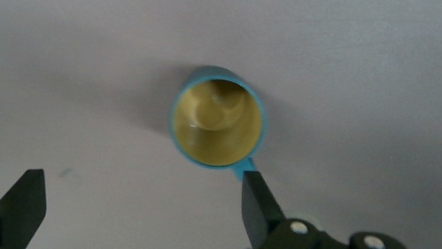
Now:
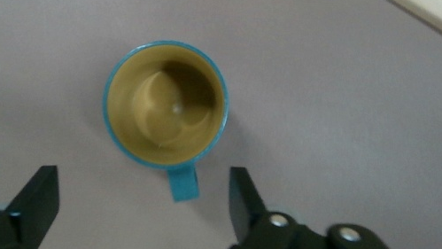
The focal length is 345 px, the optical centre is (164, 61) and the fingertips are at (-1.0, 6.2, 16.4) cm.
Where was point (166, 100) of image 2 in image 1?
[206, 94]
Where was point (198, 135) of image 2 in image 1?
[240, 114]
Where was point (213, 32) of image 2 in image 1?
[227, 27]
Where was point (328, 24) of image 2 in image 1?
out of view
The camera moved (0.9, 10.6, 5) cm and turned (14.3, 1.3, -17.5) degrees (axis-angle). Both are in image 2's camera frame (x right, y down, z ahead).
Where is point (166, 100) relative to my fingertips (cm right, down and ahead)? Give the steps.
Match in image 1: (206, 94)
Lens distortion: small
Without the rotation = (206, 94) rotated by (-14.3, -1.3, 17.5) degrees = (174, 194)
Disparity in y = 194 - 100 = 94 px
Pixels from centre = 194 - 61 = 133 px
Depth = (focal length * move down - pixels from centre * move ahead) / disparity = (345 * 10.6 - 133 * 5) / 94 = (3657 - 665) / 94 = 2992 / 94 = 31.8 cm
Right of the camera = (x - centre x) * depth / focal length = (166 - 164) * 31.8 / 345 = 0.2 cm
Down from the camera = (y - centre y) * depth / focal length = (100 - 61) * 31.8 / 345 = 3.6 cm
Offset = (right, down, depth) - fingertips = (0.2, 3.6, 31.8) - (-1.0, 6.2, 16.4) = (1.2, -2.6, 15.4) cm
Would the fingertips close on that exact spot? no
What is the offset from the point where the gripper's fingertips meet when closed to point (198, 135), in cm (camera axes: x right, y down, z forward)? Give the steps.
Match in image 1: (240, 114)
Lens distortion: small
Without the rotation = (240, 114) rotated by (-14.3, -1.3, 17.5) degrees = (203, 227)
Disparity in y = 227 - 135 = 92 px
Pixels from centre = 227 - 61 = 166 px
Depth = (focal length * move down - pixels from centre * move ahead) / disparity = (345 * 10.6 - 166 * 5) / 92 = (3657 - 830) / 92 = 2827 / 92 = 30.7 cm
Right of the camera = (x - centre x) * depth / focal length = (198 - 164) * 30.7 / 345 = 3.0 cm
Down from the camera = (y - centre y) * depth / focal length = (135 - 61) * 30.7 / 345 = 6.6 cm
Offset = (right, down, depth) - fingertips = (3.0, 6.6, 30.7) - (-1.0, 6.2, 16.4) = (4.0, 0.4, 14.3) cm
Would the fingertips close on that exact spot? no
